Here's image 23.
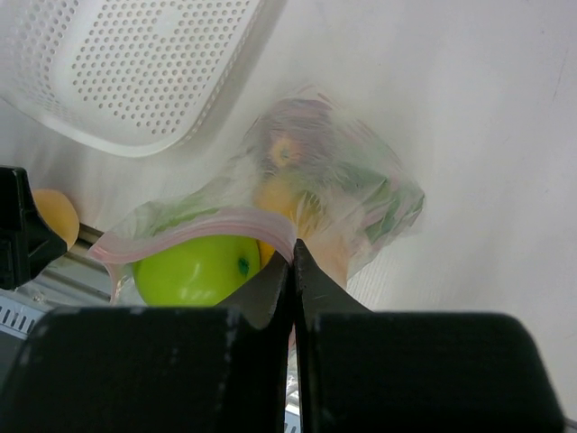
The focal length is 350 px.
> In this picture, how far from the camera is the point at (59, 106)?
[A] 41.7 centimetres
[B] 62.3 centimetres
A
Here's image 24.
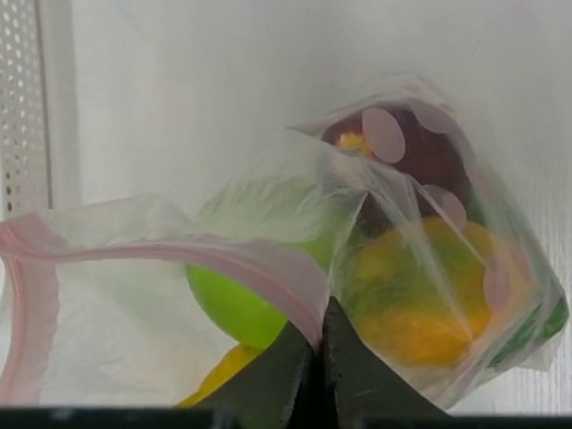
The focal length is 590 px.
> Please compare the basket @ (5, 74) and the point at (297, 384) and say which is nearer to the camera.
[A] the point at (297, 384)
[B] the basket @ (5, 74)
A
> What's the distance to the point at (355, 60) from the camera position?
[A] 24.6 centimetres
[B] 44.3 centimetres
B
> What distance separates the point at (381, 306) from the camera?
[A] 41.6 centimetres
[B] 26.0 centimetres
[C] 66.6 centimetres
B
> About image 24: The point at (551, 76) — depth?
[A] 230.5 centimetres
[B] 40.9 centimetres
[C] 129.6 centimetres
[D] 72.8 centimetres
B
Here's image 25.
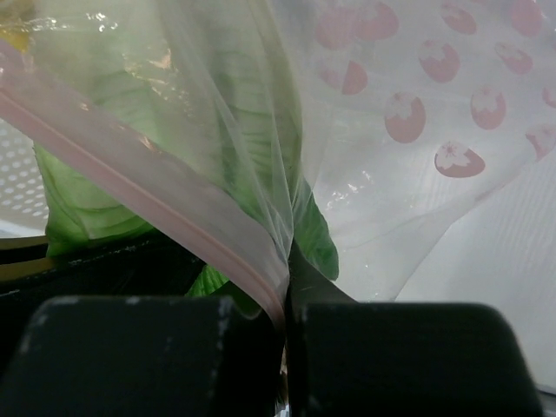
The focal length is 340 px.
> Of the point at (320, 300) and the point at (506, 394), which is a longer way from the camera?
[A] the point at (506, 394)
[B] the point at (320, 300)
B
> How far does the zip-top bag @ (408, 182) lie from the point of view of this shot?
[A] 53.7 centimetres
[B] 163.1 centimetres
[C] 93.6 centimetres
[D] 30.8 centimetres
D
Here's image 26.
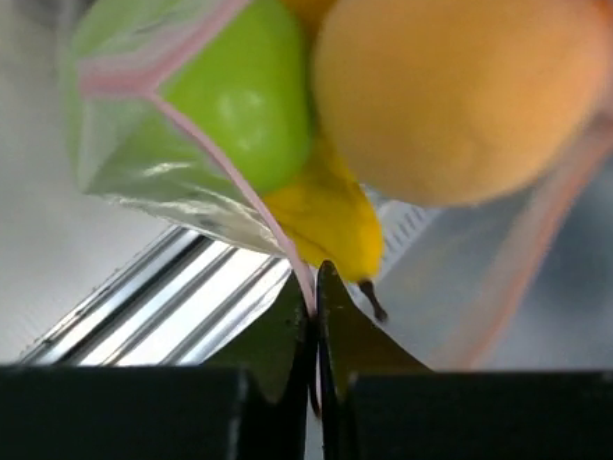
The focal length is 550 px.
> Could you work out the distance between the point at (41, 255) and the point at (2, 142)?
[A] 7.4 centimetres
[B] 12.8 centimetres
A
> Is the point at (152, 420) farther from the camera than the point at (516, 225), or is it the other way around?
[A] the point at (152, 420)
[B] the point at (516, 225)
B
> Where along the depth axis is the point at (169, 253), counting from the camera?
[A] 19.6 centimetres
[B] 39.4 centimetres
B
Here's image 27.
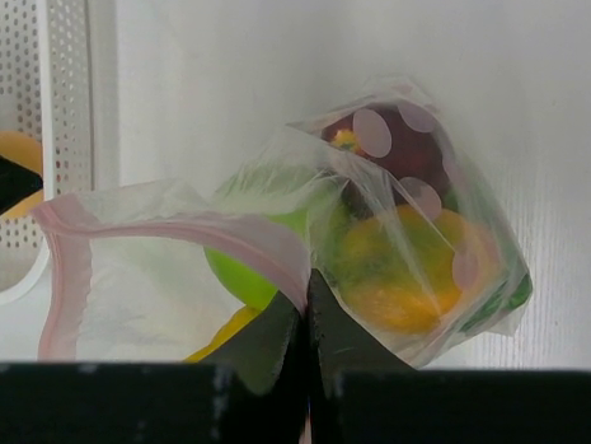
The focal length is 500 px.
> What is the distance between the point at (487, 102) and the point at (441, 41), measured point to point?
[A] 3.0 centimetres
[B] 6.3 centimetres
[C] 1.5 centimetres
B
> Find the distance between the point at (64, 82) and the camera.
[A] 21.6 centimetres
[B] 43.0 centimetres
B
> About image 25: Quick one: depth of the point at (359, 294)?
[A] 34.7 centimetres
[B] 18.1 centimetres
A
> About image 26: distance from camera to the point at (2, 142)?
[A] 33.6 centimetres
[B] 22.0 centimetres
A
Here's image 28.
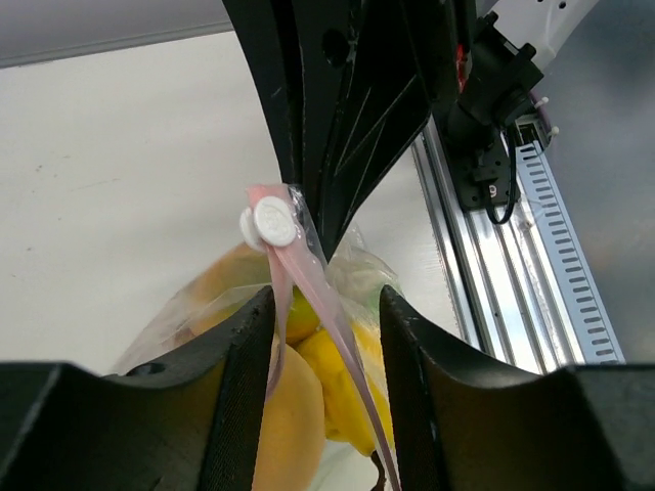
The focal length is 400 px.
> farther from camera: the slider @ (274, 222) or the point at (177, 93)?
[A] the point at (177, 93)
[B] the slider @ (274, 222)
A
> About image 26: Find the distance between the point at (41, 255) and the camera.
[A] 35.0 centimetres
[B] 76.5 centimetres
A
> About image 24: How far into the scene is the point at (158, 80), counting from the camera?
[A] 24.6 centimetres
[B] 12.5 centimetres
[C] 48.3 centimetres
C
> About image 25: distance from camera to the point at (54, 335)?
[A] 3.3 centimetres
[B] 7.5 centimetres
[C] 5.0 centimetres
A
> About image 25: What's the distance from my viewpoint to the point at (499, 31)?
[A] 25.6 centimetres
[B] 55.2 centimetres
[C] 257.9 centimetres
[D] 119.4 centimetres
A
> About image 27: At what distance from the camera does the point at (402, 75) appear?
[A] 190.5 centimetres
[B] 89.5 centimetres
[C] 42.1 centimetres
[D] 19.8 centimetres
C
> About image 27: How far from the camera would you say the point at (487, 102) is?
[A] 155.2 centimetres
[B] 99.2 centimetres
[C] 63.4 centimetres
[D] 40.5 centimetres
D
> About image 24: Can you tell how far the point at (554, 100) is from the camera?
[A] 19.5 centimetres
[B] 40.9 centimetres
B
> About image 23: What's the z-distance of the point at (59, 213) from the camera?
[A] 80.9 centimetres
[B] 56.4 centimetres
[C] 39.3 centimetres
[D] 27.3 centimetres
C
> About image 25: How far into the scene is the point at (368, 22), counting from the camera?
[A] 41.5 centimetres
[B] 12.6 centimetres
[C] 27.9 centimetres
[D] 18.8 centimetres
C
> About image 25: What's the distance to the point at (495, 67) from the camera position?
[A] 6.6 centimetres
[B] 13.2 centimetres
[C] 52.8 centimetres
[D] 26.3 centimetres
D
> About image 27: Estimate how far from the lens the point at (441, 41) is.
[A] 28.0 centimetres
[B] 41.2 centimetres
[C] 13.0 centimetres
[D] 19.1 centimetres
B
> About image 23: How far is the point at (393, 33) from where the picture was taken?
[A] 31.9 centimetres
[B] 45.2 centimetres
B
